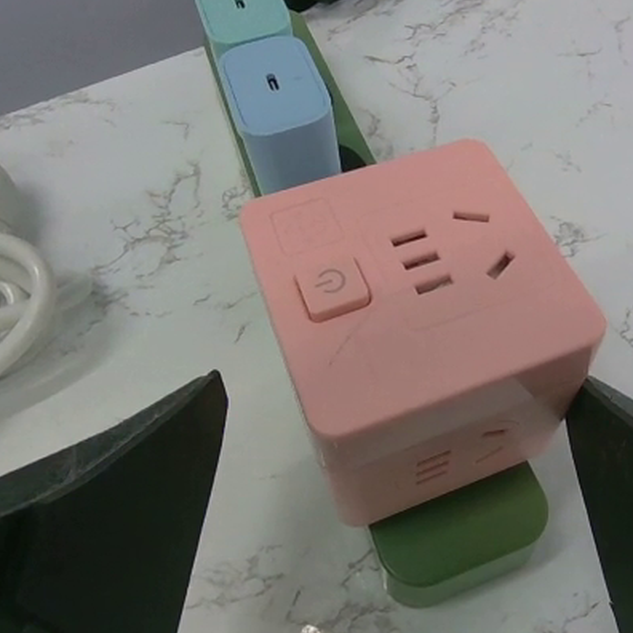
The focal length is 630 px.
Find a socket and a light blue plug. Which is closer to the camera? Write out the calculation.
Socket: pixel (445, 370), depth ≈ 11.3 cm
Light blue plug: pixel (278, 98), depth ≈ 17.9 cm
Depths: 11.3 < 17.9
Closer: socket
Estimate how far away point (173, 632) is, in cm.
11.9
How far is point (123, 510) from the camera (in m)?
0.10
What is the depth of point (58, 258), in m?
0.24
